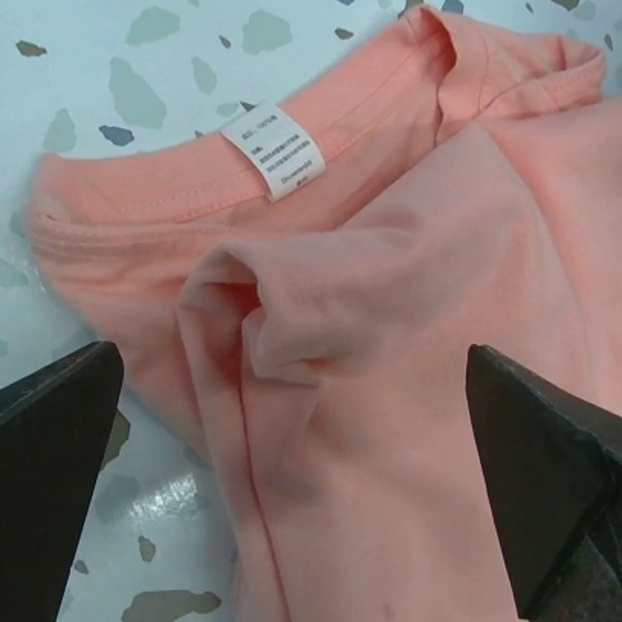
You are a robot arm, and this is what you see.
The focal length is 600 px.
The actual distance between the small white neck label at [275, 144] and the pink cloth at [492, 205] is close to 3in.
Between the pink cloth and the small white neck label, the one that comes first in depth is the pink cloth.
